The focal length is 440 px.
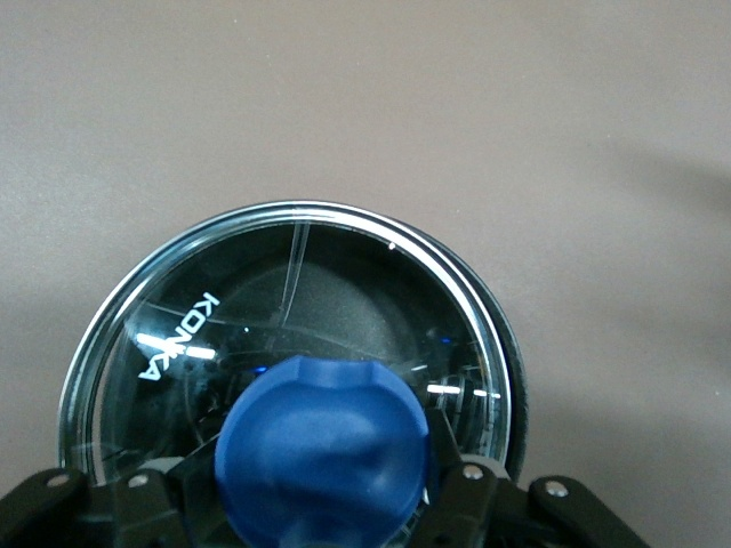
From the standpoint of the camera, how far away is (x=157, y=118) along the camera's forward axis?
25.7 centimetres

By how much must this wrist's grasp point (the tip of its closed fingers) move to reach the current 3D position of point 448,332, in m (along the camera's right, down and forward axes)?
(0.044, -0.039, 0.026)

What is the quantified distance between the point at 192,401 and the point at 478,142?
0.225m

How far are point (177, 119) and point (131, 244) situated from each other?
0.078 m

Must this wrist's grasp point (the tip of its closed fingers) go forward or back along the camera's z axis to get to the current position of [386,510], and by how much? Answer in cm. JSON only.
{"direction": "back", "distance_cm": 4.2}

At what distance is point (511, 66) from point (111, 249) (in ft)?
0.902

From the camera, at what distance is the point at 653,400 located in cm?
28.9

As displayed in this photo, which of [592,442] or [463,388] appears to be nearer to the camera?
[463,388]

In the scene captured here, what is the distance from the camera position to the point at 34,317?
239mm

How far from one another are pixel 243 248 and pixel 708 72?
35.2 cm

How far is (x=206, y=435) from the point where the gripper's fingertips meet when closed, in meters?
0.059

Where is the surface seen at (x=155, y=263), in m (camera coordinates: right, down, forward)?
(-0.082, -0.006, 0.170)

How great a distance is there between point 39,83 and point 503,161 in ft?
0.916

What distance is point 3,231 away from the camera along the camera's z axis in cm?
24.0

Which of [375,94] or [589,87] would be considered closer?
[375,94]

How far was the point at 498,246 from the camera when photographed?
282 millimetres

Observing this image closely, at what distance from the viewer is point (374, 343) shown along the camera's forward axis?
0.211 m

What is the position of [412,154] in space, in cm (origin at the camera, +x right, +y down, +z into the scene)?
(2.8, -7.8, 27.9)

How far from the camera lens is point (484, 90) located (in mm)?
290

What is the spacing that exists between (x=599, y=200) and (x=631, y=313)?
7.8 cm

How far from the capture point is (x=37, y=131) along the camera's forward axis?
0.247 meters

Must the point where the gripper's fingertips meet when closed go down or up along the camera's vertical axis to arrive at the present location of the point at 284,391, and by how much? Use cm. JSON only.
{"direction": "up", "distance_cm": 3.1}

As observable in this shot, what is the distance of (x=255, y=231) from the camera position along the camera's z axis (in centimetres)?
18.2

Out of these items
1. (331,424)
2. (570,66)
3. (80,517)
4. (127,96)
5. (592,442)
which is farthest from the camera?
(570,66)

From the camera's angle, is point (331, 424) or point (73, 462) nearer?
point (331, 424)

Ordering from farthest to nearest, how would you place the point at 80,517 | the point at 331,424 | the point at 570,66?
1. the point at 570,66
2. the point at 331,424
3. the point at 80,517

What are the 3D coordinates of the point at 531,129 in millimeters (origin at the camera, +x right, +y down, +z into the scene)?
(108, -99, 293)
